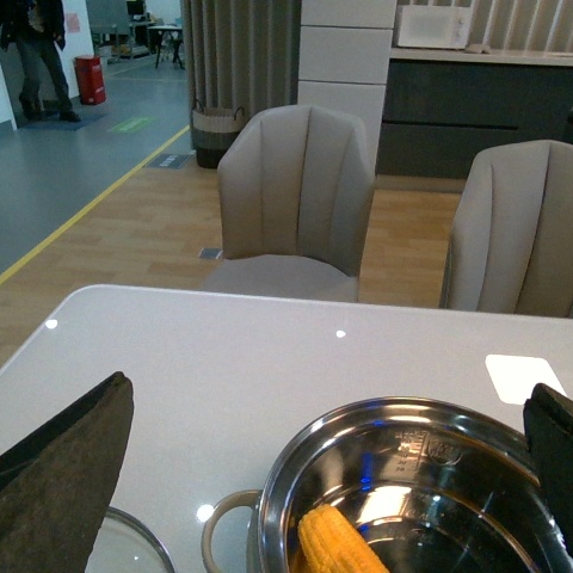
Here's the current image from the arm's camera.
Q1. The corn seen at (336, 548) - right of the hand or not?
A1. yes

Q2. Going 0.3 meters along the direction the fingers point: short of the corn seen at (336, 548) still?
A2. no

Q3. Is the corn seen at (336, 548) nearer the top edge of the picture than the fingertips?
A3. no

